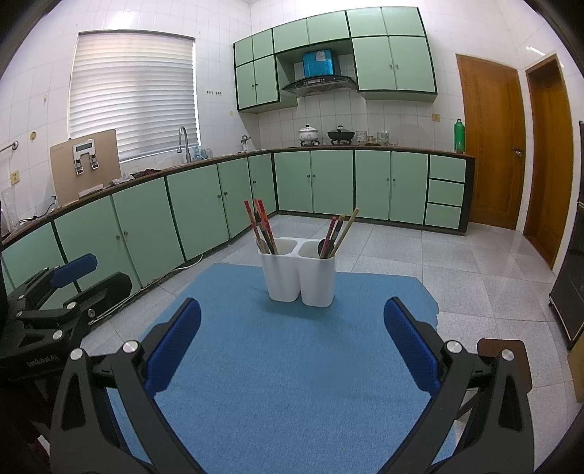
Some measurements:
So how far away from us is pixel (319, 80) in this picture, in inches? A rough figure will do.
73 in
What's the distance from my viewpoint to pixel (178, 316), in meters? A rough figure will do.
0.09 m
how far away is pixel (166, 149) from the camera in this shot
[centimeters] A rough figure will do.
179 cm
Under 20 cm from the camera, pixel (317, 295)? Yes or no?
no
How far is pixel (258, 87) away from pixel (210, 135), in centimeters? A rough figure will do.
81 cm
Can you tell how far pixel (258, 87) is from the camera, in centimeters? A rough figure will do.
219 cm
